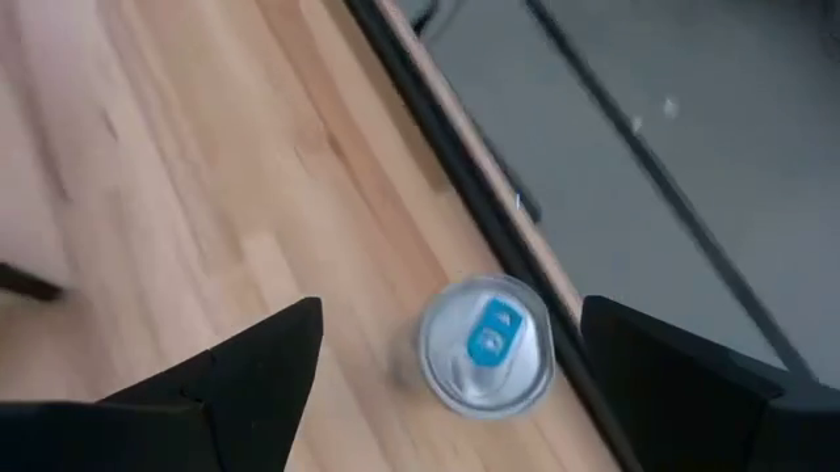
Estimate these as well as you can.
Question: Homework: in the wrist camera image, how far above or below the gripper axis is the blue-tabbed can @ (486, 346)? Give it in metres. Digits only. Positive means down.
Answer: +0.038

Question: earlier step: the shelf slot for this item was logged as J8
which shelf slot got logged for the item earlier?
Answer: the item's shelf slot was logged as J8.

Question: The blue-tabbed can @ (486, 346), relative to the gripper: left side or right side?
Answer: right

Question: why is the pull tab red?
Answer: it's blue, not red

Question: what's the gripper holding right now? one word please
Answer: nothing

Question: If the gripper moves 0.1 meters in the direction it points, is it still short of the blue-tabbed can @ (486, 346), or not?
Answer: no

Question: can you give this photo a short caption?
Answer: drink can near a wooden edge, between gripper fingers

